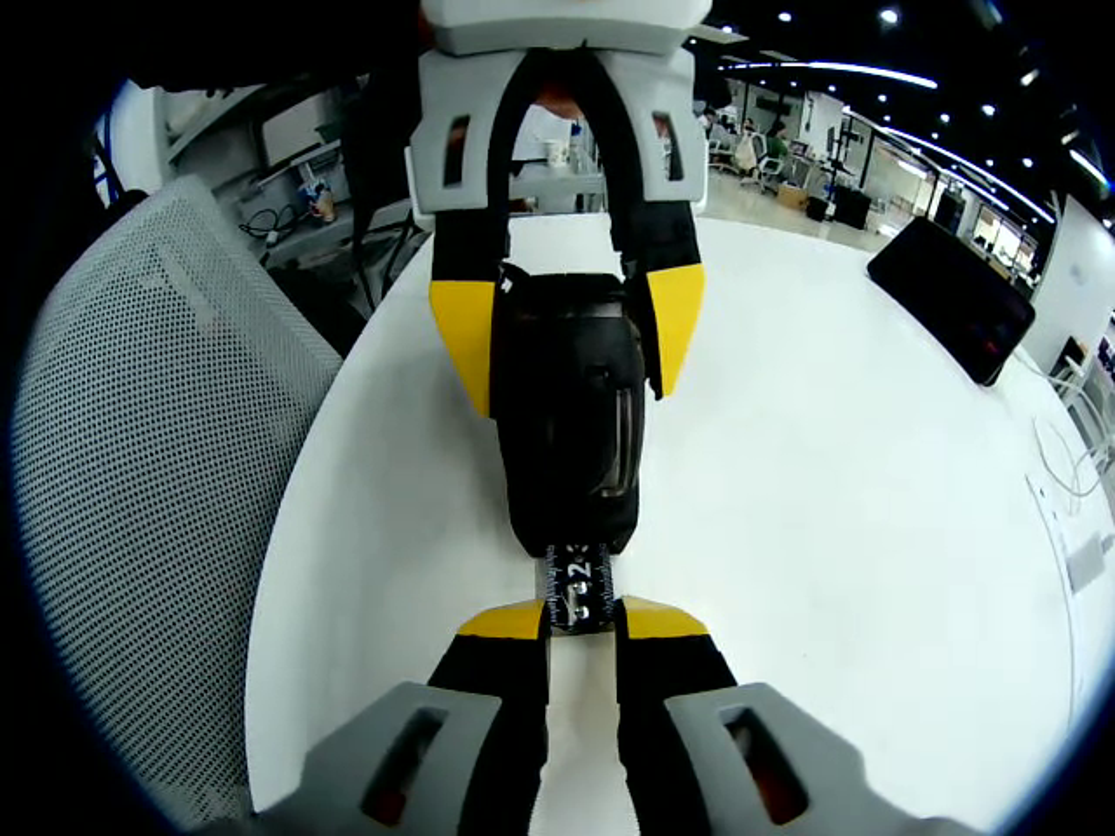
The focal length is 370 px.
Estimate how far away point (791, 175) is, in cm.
321.7
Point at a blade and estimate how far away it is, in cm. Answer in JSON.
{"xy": [579, 589], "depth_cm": 12.0}
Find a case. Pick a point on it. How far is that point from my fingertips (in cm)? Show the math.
Where the fingertips would meet: at (583, 597), depth ≈ 12.5 cm
Case: at (568, 429), depth ≈ 9.7 cm
Forward = object depth - fingertip depth = 9.7 - 12.5 = -2.8 cm
Right of the fingertips ≈ -0.5 cm
Down from the fingertips ≈ -6.1 cm
Straight-line distance = √(forward² + right² + down²) = √((-2.8)² + (-0.5)² + (-6.1)²) = 6.7 cm
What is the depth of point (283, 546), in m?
0.135
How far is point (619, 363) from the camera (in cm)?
9.6
